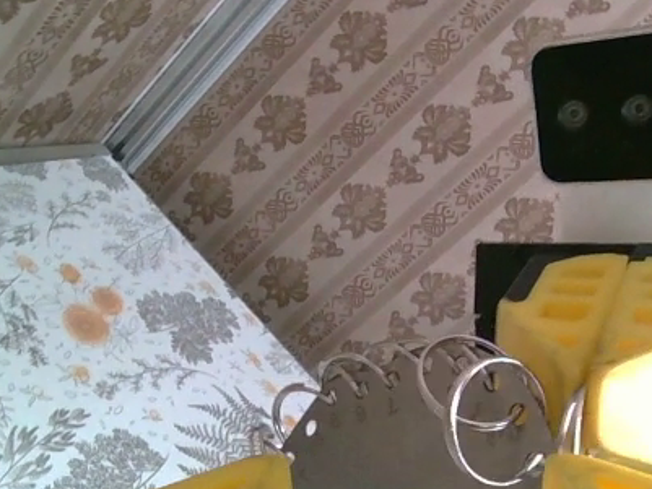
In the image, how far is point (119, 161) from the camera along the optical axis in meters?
0.81

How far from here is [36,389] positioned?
1.551ft

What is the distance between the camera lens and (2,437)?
0.43 metres

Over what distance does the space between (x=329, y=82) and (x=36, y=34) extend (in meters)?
0.30

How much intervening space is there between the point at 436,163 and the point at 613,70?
1.825ft

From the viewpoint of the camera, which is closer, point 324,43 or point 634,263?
point 634,263

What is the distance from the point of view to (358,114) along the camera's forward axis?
73.9cm

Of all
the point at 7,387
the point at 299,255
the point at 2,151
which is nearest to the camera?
the point at 7,387

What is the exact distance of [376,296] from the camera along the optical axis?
77.5 centimetres

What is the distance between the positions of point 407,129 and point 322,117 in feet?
0.34

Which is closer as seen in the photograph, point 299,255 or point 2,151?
point 2,151

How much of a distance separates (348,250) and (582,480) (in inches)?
27.53

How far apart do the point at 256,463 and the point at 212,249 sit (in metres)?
0.76

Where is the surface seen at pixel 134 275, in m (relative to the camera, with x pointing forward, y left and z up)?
(0.640, 0.183, -0.030)

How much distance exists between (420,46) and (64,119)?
0.39 metres

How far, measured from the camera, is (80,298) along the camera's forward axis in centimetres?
56.7

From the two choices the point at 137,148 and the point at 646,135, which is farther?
the point at 137,148

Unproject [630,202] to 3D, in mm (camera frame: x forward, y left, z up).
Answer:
(186, -94, 13)

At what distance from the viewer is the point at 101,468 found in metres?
0.46

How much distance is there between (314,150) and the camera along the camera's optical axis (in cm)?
76.4

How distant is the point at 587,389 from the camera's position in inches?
4.22

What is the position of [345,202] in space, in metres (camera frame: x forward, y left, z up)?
(0.765, -0.025, 0.050)

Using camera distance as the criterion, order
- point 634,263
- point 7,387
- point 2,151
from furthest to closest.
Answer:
point 2,151
point 7,387
point 634,263
